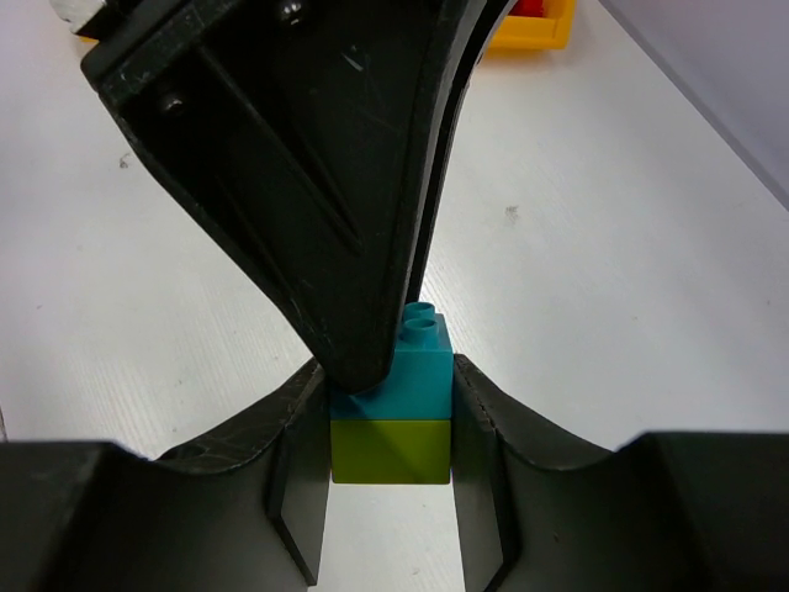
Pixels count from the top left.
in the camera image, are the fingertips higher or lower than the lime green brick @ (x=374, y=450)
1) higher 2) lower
1) higher
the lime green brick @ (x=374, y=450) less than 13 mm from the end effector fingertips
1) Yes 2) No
2) No
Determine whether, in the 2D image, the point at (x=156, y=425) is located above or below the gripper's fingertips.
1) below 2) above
1) below
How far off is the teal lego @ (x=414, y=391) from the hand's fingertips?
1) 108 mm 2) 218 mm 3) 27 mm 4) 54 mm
3) 27 mm
